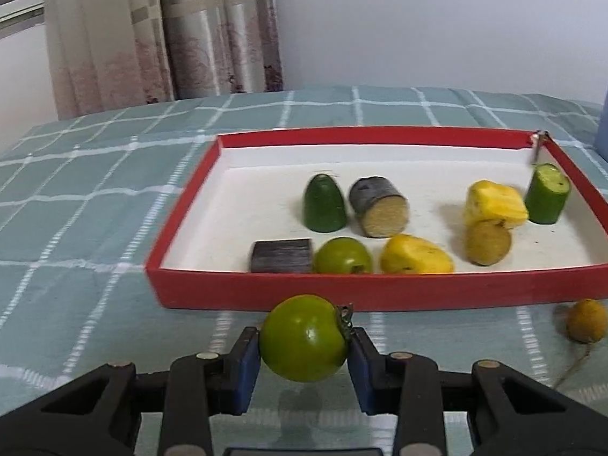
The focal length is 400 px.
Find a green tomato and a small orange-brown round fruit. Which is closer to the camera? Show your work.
Green tomato: at (302, 342), depth: about 13.0 cm
Small orange-brown round fruit: at (589, 316), depth: about 18.4 cm
Compare the depths: 13.0 < 18.4
Closer to the camera: green tomato
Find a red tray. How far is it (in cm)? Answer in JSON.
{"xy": [243, 195], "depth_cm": 33.6}
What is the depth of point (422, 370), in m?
0.09
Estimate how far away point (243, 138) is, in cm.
36.5
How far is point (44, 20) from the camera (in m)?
0.66
